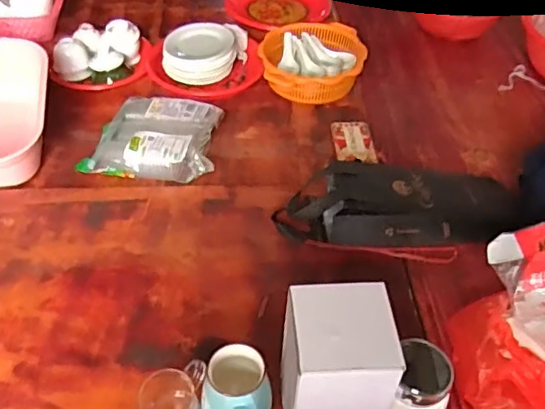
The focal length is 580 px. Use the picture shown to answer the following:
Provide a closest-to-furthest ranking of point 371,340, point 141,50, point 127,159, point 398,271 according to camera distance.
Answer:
point 371,340 < point 398,271 < point 127,159 < point 141,50

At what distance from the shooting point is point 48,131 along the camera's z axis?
1.132 meters

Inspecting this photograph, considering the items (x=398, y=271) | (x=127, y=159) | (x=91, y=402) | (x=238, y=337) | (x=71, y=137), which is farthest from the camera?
(x=71, y=137)

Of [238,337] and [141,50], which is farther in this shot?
[141,50]

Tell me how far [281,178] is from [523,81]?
24.78 inches

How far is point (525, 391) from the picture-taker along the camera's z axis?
0.754m

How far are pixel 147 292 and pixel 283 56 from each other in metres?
0.617

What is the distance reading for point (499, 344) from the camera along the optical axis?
2.470 feet

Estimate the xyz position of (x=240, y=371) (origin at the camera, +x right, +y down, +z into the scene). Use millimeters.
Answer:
(-36, 189, 659)

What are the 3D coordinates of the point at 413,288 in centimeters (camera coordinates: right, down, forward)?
(21.4, 12.7, 88.4)

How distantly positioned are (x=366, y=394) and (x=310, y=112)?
0.712m

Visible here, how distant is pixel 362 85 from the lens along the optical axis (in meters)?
1.241

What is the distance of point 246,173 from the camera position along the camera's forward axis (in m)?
1.056

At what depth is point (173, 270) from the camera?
0.891 metres

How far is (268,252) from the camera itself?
0.921m

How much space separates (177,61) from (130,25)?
0.155 m

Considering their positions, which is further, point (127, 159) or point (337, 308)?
point (127, 159)

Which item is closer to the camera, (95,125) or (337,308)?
(337,308)

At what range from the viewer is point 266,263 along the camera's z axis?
35.69 inches

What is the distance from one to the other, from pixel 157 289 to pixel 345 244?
0.992 feet

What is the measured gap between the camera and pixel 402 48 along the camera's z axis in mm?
1357

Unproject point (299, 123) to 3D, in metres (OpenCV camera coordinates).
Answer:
(0.054, -0.163, 1.173)

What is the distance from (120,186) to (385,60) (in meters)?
0.664
